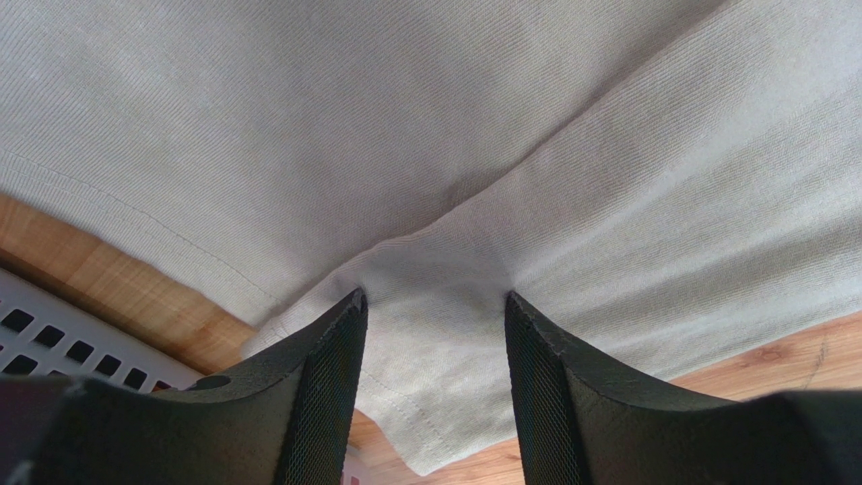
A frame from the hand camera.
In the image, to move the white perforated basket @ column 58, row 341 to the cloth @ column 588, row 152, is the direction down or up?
Up
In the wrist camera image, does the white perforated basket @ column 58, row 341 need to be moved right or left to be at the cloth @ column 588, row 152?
Right
